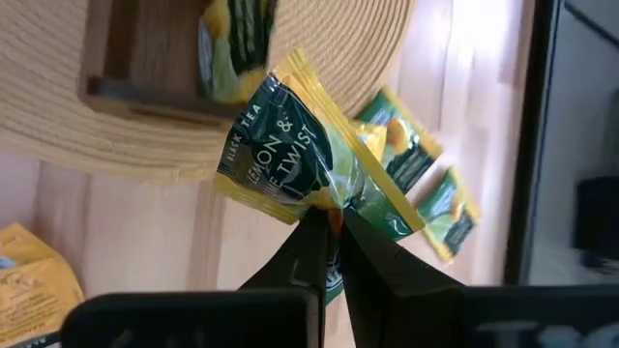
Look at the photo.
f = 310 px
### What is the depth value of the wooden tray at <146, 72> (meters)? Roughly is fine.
0.18

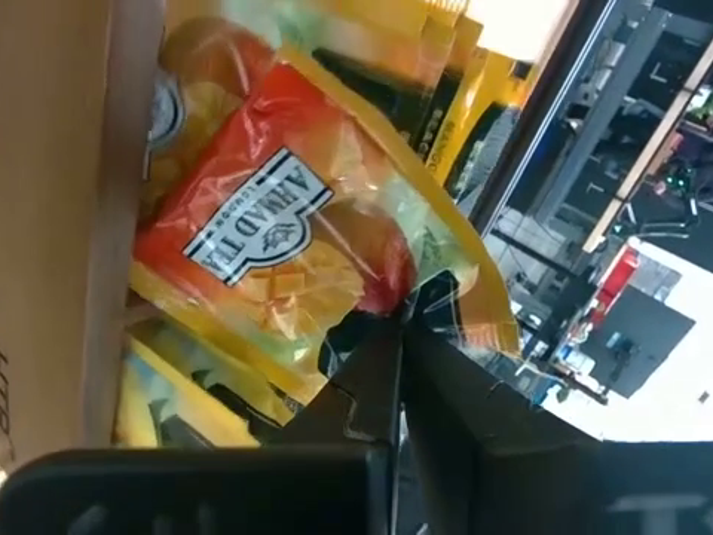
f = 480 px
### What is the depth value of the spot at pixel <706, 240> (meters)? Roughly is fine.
2.68

